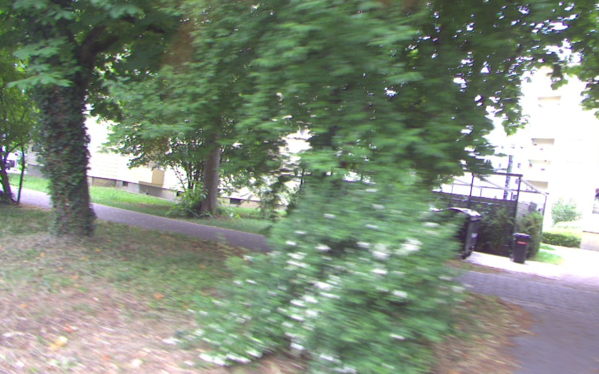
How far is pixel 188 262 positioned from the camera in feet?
23.2

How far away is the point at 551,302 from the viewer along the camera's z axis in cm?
744

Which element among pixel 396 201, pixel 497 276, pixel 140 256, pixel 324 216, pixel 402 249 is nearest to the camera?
pixel 402 249

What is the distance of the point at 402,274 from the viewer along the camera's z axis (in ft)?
9.20

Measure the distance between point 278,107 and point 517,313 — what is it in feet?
15.2

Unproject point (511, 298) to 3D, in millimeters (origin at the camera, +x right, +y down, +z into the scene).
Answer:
(3771, 1910, 7402)

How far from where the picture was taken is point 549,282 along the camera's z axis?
9886 millimetres

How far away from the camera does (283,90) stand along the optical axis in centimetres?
377

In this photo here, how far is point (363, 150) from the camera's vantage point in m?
3.70

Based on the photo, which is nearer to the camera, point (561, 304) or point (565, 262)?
point (561, 304)

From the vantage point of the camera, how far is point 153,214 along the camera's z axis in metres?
15.7

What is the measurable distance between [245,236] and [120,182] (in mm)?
21113

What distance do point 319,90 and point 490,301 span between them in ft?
16.6

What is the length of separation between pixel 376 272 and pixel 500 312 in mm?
4231

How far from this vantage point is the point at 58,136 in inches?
268

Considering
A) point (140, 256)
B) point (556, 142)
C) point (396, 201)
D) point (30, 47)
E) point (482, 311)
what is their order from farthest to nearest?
point (556, 142) > point (140, 256) > point (482, 311) > point (30, 47) > point (396, 201)

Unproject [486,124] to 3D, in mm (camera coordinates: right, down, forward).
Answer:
(2087, -676, 4764)

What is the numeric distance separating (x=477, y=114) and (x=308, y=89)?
210 centimetres

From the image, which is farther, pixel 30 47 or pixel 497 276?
pixel 497 276

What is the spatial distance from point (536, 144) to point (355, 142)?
197ft

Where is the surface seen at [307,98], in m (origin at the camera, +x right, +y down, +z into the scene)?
(0.07, -0.72, 3.72)

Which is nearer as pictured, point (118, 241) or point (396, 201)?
point (396, 201)

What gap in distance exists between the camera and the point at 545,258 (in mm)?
15528
